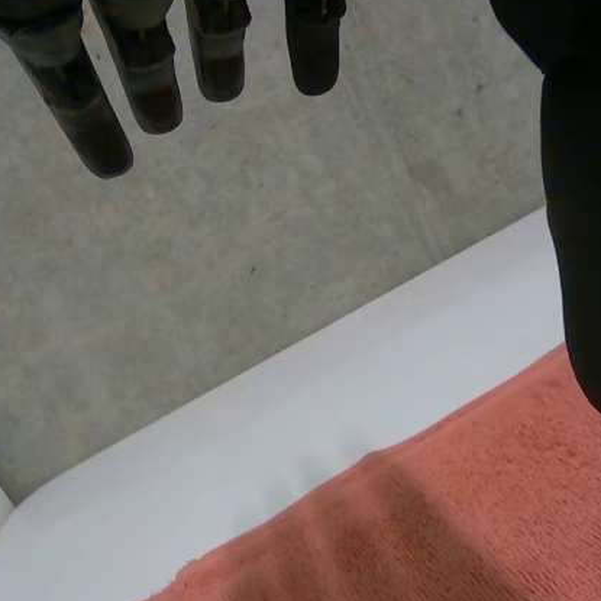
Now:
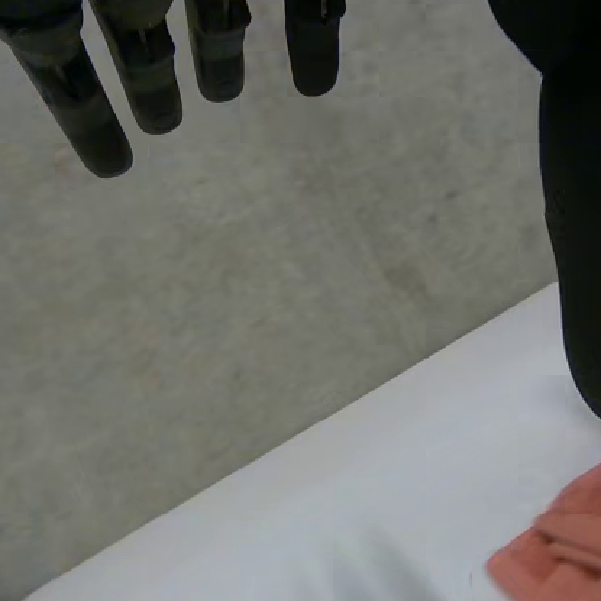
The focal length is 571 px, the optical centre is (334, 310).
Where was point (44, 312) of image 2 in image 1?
[56, 197]
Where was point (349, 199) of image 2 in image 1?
[373, 88]
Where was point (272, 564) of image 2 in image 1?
[297, 433]
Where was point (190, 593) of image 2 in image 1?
[212, 464]
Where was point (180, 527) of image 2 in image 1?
[198, 416]
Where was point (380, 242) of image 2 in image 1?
[404, 136]
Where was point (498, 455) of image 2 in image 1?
[533, 325]
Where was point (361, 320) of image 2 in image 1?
[382, 217]
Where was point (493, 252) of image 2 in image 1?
[521, 151]
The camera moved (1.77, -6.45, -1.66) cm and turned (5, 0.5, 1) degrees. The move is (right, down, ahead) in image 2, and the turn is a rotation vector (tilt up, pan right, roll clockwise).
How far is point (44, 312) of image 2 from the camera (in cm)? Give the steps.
Same point in image 1: (56, 197)
Lens distortion: small
Corrected for the turn = (56, 197) rotated by (-5, -0.5, -1) degrees = (52, 252)
Disparity in y = 252 - 312 = -60 px
Pixels from centre = 252 - 310 = -58 px
Depth = (focal length * move down - pixels from centre * move ahead) / disparity = (571 * (-6.45) - (-58) * (-1.66)) / (-60) = (-3682.95 - 96.28) / (-60) = -3779.23 / (-60) = 63.0 cm
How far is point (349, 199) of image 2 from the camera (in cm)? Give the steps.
Same point in image 1: (373, 88)
Lens distortion: small
Corrected for the turn = (373, 88) rotated by (-5, -0.5, -1) degrees = (364, 143)
Disparity in y = 143 - 199 = -56 px
Pixels from centre = 143 - 310 = -167 px
Depth = (focal length * move down - pixels from centre * move ahead) / disparity = (571 * (-6.45) - (-167) * (-1.66)) / (-56) = (-3682.95 - 277.22) / (-56) = -3960.17 / (-56) = 70.7 cm
